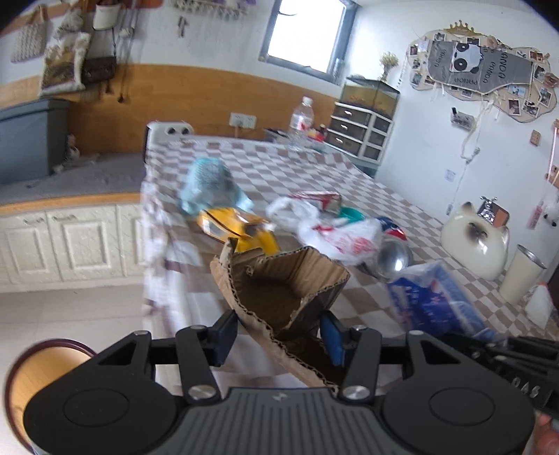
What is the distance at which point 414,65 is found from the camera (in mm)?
1089

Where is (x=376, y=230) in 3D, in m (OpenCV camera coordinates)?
(0.104, -0.026, 0.265)

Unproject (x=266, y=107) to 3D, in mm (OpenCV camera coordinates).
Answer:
(-91, -979, 1531)

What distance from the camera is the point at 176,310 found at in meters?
0.198

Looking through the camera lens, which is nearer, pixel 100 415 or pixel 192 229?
pixel 100 415

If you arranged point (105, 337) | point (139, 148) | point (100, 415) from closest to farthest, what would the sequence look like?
point (100, 415) < point (105, 337) < point (139, 148)

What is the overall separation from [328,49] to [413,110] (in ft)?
2.956

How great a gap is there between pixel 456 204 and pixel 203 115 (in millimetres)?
1521

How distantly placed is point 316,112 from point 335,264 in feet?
6.163

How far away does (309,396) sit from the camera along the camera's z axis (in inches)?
2.33

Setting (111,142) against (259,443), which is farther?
(111,142)

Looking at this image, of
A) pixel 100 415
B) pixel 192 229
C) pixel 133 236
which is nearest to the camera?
pixel 100 415

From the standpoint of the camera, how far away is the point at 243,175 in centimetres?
57.1

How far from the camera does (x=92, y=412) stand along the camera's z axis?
43 millimetres

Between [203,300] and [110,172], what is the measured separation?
45.61 inches

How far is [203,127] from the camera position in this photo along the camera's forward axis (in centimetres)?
143.7

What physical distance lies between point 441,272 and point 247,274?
0.171 m

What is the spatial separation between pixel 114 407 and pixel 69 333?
1.237m

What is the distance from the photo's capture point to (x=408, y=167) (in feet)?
4.279

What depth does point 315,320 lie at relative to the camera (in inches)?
5.61

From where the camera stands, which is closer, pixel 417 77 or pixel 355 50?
pixel 417 77

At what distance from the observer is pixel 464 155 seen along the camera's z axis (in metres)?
0.977

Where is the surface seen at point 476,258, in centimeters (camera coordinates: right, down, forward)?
(41.1, 0.6, 43.1)
